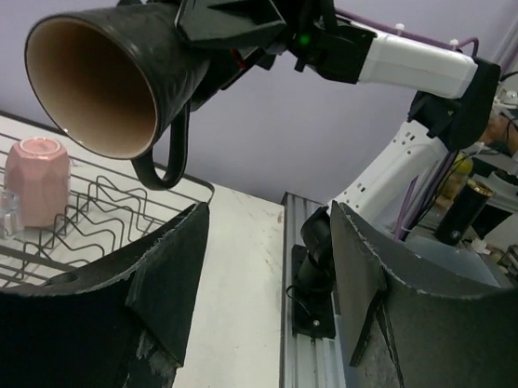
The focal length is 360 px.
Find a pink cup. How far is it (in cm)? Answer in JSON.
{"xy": [37, 162], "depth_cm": 47.5}
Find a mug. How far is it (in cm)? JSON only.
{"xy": [114, 76], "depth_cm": 20.7}
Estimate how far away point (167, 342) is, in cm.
9.7
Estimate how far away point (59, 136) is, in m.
0.773
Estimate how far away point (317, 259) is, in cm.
55.1
